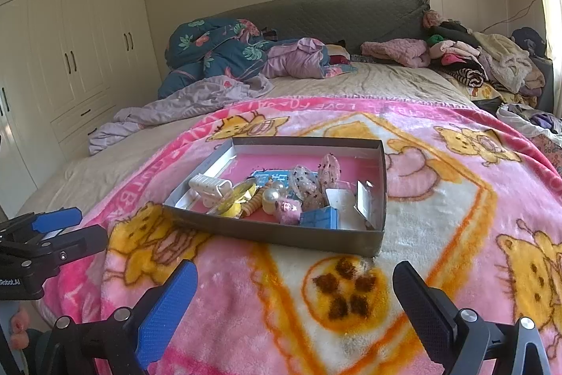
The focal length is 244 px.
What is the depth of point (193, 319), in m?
0.220
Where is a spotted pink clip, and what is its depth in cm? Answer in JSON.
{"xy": [330, 169], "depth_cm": 34.0}
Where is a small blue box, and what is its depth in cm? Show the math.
Location: (319, 217)
Edge pixels: (299, 217), (337, 217)
Size in the image = 337 - 299 = 38 px
Physical size ~ 4.3 cm
Depth = focal length * physical size / size in the image = 244 * 4.3 / 38 = 27.6 cm
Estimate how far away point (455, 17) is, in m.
1.308
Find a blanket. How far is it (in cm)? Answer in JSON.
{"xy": [345, 298], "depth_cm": 22.3}
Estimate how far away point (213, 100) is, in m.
0.882
